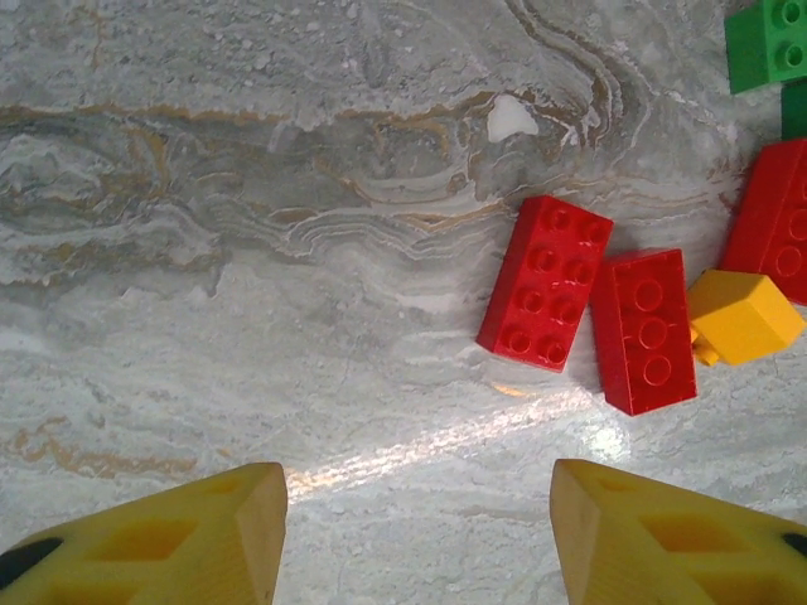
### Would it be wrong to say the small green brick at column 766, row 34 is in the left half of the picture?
Yes.

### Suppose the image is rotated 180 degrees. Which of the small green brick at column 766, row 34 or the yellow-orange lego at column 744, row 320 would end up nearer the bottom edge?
The small green brick.

